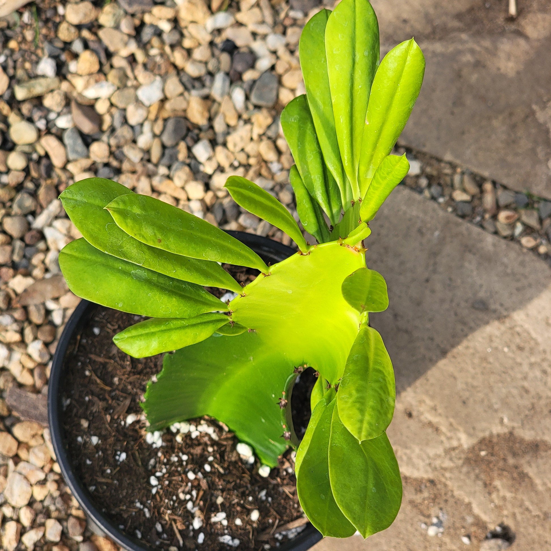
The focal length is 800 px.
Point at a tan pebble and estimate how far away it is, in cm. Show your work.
Location: (17, 489)
Endpoints: (14, 471), (20, 506)
Size in pixels = sqrt((20 - 14)^2 + (506 - 471)^2) = 36 px
Actual size ≈ 2.5 cm
Distance from the camera = focal length * actual size / size in pixels = 800 * 2.5 / 36 = 55.6 cm
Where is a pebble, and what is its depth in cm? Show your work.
Location: (35, 87)
Endpoints: (14, 93), (60, 81)
Size in pixels = sqrt((60 - 14)^2 + (93 - 81)^2) = 48 px
Actual size ≈ 3.6 cm
Distance from the camera = focal length * actual size / size in pixels = 800 * 3.6 / 48 = 60.0 cm
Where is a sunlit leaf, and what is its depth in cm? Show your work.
Location: (322, 98)
Endpoints: (308, 21), (345, 207)
Size in pixels = sqrt((345 - 308)^2 + (207 - 21)^2) = 190 px
Actual size ≈ 9.8 cm
Distance from the camera = focal length * actual size / size in pixels = 800 * 9.8 / 190 = 41.3 cm
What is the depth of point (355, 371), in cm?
34.1
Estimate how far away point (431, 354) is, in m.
0.60
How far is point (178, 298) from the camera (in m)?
0.39
